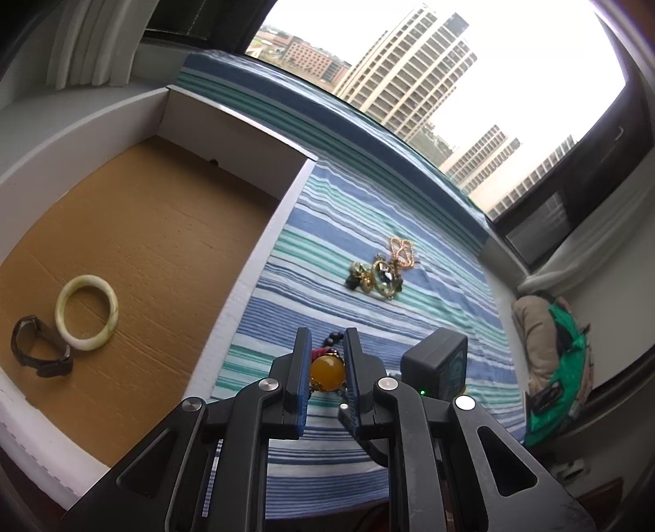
quick q: pixel 455,181 under 130 cm from the cam? Return a boolean.
True
quick q: pixel 383,380 under 3.8 cm from the cam? Return a boolean.
False
quick q: pixel 518,141 under 160 cm from the cam? Return a boolean.
True
quick q: pixel 273,476 under 30 cm from the cam? Return a boolean.
True
quick q: pixel 186,257 under 50 cm from the cam? Return a boolean.
True
quick q: pixel 194,395 under 8.4 cm from the cam? Return a boolean.
False
